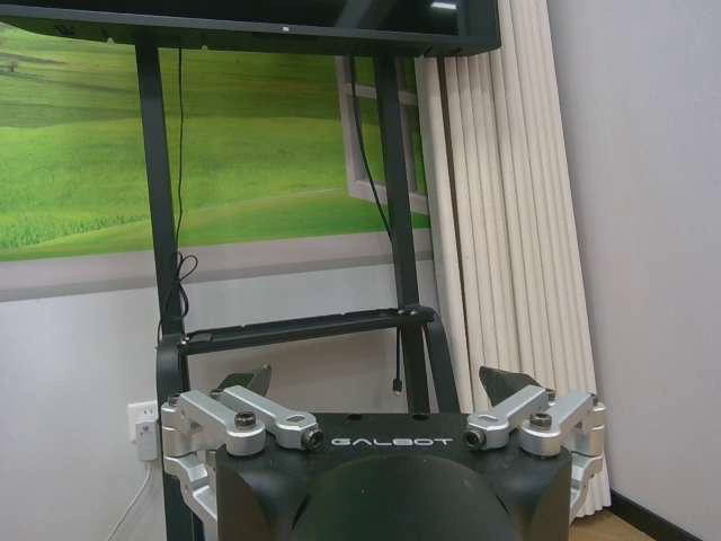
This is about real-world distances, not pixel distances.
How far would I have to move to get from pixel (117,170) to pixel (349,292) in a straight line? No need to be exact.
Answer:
61 centimetres
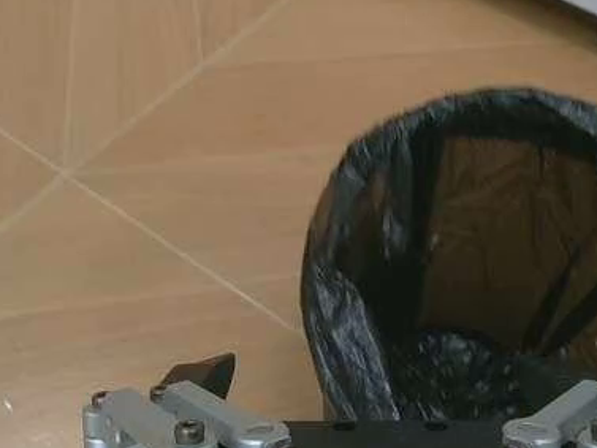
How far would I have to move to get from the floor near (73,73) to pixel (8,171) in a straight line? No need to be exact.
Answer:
13 centimetres
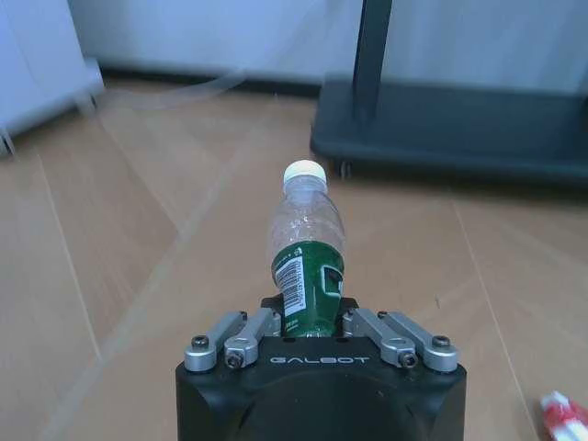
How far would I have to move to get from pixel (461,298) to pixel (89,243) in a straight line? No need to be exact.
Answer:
49 centimetres
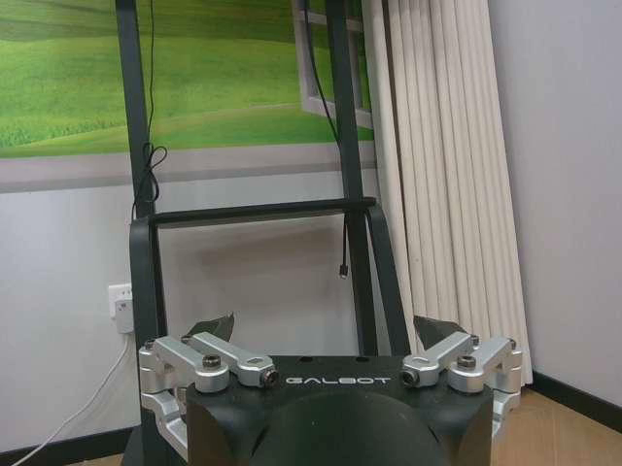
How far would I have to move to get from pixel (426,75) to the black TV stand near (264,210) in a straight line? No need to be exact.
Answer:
62 centimetres
